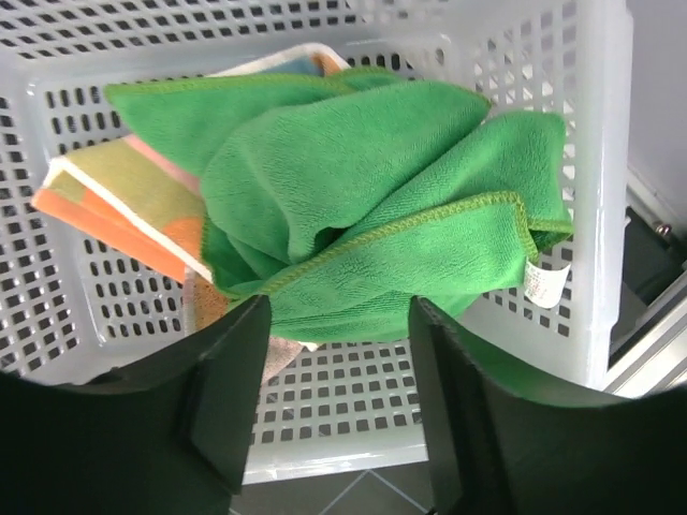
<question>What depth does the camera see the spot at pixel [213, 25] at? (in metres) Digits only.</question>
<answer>0.230</answer>
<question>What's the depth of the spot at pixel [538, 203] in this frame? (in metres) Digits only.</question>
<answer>0.192</answer>
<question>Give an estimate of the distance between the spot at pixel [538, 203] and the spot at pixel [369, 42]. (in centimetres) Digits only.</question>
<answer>14.8</answer>
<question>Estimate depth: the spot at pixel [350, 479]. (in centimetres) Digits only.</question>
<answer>34.6</answer>
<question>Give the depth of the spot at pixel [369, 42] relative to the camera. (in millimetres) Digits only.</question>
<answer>261</answer>
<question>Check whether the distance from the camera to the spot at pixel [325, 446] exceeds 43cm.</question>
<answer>no</answer>
